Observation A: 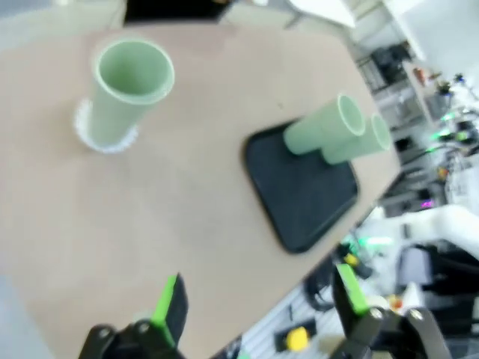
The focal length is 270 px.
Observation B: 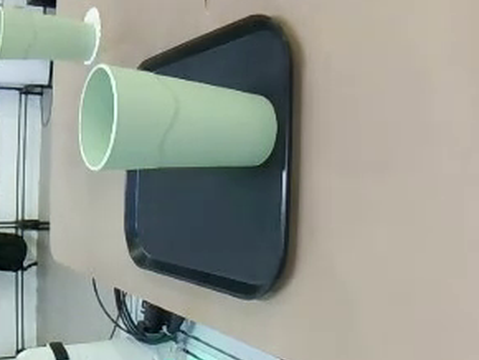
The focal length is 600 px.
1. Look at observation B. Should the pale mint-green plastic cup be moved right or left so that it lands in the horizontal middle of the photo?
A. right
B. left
A
